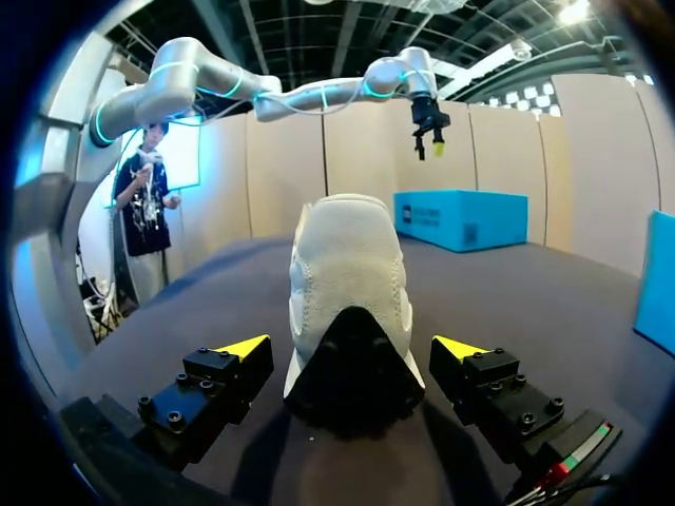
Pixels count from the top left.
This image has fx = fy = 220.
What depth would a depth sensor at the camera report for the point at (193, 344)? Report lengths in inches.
6.9
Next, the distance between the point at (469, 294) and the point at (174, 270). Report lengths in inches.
80.3
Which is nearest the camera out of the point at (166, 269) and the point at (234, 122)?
point at (166, 269)
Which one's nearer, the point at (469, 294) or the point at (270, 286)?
point at (469, 294)
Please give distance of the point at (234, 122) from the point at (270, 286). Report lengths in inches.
80.6
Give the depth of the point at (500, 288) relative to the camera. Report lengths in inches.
10.5
